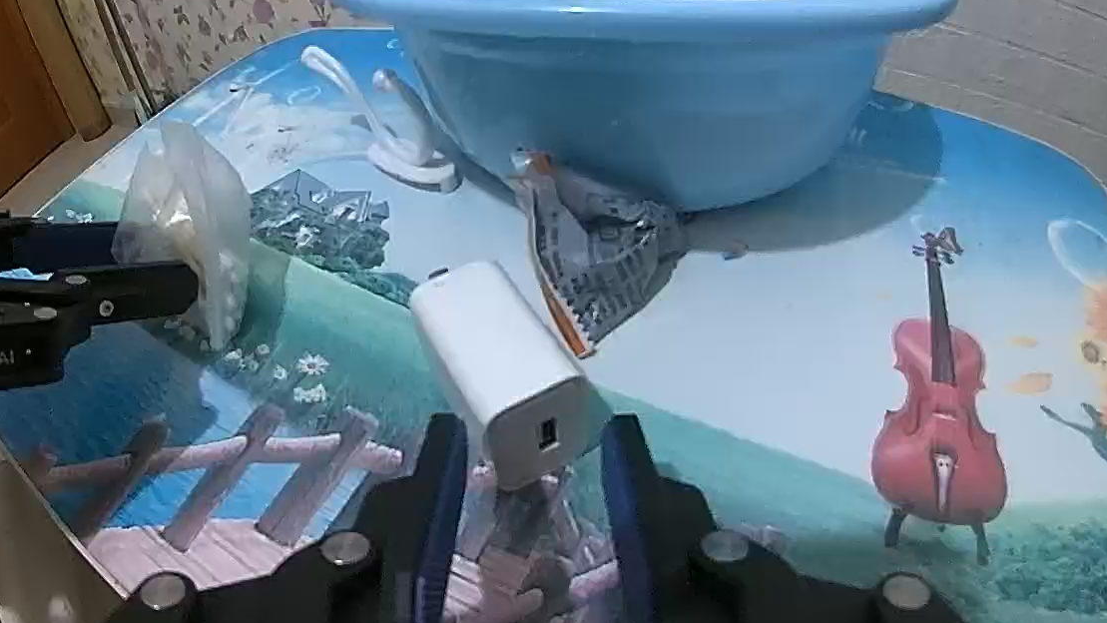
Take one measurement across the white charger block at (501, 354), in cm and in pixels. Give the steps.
Actual size ≈ 5.7 cm
Edges: (454, 268), (564, 468)
Apparent size = √((564 - 454)² + (468 - 268)²) = 228 px
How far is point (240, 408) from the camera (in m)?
0.175
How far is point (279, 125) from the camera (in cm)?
31.7
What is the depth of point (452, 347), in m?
0.138
